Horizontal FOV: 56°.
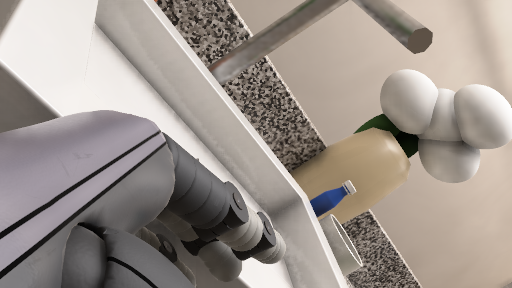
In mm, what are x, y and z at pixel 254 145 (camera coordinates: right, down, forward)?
(-2, 2, 554)

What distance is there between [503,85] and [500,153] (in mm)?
253

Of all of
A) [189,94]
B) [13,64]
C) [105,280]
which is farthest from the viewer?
[189,94]

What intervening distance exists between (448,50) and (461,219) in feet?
2.18

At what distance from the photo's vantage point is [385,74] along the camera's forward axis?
4.060 feet

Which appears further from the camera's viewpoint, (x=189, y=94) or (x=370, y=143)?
(x=370, y=143)

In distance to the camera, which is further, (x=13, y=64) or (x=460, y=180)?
(x=460, y=180)

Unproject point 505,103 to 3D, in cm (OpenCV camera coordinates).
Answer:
(40.9, -6.6, 79.2)

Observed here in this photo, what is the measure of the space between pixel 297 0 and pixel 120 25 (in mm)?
701

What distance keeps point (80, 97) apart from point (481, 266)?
75.52 inches

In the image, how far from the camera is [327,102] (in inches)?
49.16

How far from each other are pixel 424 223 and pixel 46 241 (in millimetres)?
1666

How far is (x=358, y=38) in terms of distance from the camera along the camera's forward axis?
1.16 metres

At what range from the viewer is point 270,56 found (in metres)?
1.14

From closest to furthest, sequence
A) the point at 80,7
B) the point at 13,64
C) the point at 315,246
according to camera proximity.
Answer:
the point at 13,64, the point at 80,7, the point at 315,246

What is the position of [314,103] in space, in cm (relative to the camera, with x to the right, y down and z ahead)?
(15.0, -10.4, 124.2)

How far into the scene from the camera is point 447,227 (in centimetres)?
164.1

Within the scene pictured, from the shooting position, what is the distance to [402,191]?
4.906ft

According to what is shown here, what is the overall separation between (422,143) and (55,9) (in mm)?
749

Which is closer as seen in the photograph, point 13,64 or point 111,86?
point 13,64

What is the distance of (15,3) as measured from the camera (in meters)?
0.21

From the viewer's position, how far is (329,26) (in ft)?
3.70

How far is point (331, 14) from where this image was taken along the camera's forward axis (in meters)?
1.11
